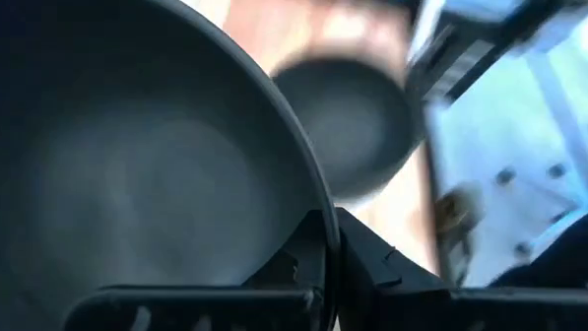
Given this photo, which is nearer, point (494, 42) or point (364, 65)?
point (364, 65)

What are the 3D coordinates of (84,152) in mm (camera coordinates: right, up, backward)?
(-88, 6, -133)

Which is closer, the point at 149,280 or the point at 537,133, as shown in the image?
the point at 149,280

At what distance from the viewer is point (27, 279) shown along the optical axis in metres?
0.13

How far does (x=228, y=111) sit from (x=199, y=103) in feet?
0.04

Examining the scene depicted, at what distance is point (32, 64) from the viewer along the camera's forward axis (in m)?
0.11

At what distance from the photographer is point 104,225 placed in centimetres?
13.8

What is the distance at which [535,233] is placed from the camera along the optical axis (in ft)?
4.49

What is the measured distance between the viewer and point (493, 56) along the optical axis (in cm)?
68.2

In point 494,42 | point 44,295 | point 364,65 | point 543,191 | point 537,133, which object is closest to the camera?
point 44,295

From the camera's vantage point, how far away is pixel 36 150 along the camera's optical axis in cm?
12.8

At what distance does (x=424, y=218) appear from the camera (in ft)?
1.44

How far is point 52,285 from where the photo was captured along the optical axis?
133 mm

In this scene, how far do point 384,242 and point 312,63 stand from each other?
0.28 metres

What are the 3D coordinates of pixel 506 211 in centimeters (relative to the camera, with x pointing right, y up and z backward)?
(94.5, -20.4, -139.4)

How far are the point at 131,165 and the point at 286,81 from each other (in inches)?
8.65

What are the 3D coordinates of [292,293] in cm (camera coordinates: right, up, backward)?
(0.0, -1.4, -3.4)

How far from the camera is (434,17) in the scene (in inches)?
24.29

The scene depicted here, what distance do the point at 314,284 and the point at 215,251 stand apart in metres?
0.09

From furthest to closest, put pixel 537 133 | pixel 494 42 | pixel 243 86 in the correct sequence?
1. pixel 537 133
2. pixel 494 42
3. pixel 243 86

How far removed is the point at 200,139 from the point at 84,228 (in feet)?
0.21

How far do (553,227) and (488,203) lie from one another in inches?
12.58

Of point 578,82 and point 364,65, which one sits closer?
point 364,65
